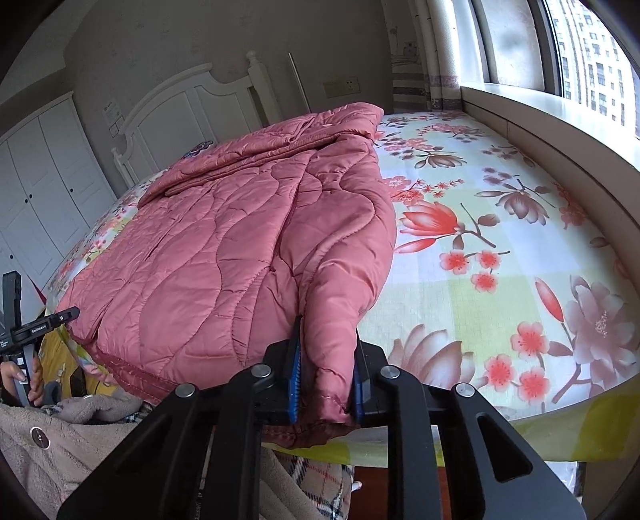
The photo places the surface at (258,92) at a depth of 1029 millimetres.
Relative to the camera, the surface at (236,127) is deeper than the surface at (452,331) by 1086 millimetres.
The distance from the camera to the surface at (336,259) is 127 millimetres.
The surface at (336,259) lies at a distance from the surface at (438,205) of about 123 millimetres.
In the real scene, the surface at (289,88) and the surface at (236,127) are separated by 383 millimetres, point to point.
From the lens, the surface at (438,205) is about 192 millimetres away.
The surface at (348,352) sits 88 millimetres from the camera.
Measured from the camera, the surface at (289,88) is 1041 millimetres away.
